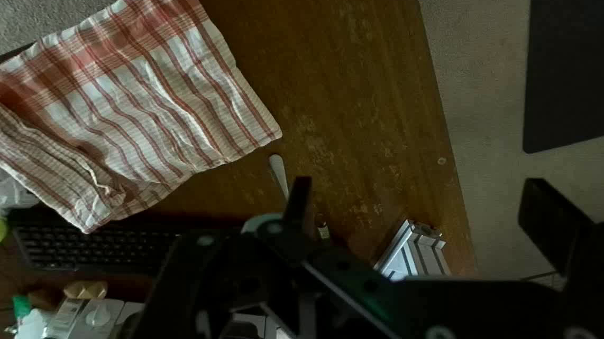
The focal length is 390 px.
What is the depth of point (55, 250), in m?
0.684
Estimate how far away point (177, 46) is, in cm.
51.8
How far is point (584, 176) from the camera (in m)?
1.759
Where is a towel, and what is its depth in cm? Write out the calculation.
Location: (143, 85)
Edges: (57, 32), (158, 202)
Size in the image = √((158 - 57)² + (202 - 32)²) = 198 px
Real size ≈ 29.6 cm
Depth = focal length · real size / size in the image = 390 · 29.6 / 198 = 58.3 cm
